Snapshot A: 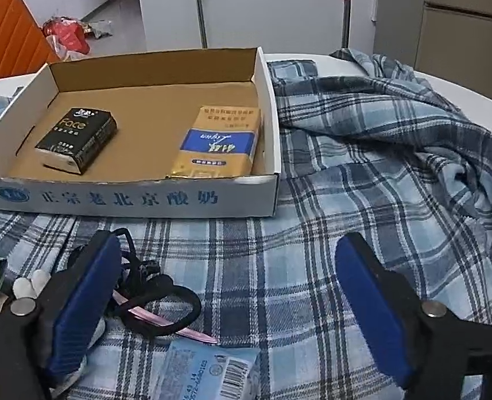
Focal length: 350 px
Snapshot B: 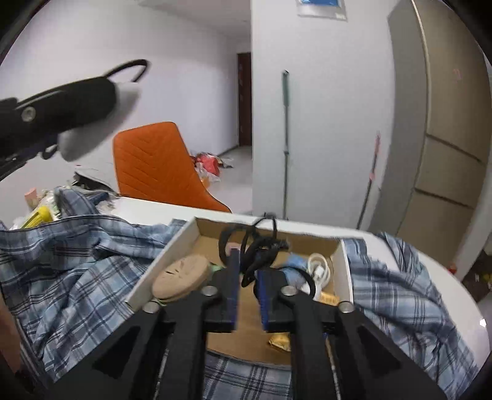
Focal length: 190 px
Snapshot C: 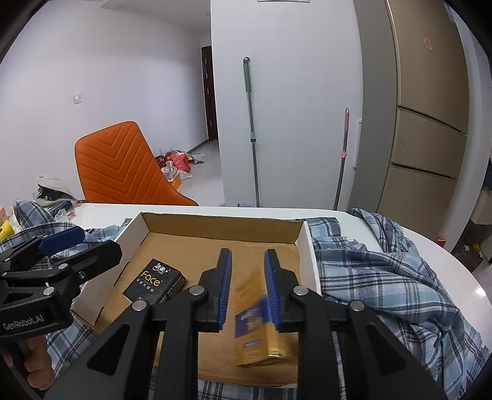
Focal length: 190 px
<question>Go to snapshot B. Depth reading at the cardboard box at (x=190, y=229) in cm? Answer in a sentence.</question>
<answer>The cardboard box at (x=190, y=229) sits about 29.7 cm away.</answer>
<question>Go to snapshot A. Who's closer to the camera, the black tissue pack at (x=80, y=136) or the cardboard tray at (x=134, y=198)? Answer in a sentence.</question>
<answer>The nearer one is the cardboard tray.</answer>
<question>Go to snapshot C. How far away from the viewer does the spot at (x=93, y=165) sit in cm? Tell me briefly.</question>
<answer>Close to 60.6 cm.</answer>
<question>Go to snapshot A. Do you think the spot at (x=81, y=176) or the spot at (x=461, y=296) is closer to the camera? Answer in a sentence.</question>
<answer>The nearer one is the spot at (x=461, y=296).</answer>
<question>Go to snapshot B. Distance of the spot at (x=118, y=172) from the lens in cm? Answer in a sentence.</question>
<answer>The depth is 67.6 cm.</answer>
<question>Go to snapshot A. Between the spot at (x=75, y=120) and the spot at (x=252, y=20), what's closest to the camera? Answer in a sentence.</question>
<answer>The spot at (x=75, y=120) is the nearer one.</answer>
